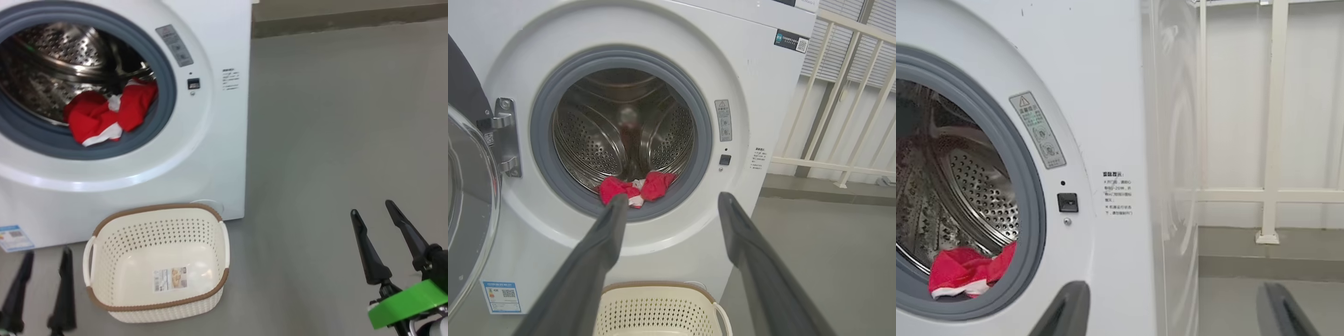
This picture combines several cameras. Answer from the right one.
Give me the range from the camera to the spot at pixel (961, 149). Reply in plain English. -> Roughly 0.825 meters.
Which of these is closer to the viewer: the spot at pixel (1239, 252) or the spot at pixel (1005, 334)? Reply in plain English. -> That would be the spot at pixel (1005, 334).
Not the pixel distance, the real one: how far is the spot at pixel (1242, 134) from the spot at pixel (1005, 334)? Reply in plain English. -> That's roughly 0.924 meters.
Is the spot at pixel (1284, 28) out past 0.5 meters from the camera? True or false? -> true
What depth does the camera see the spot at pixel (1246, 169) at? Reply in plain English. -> 1.260 meters or so.
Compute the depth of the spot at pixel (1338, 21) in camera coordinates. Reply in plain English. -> Around 1.132 meters.
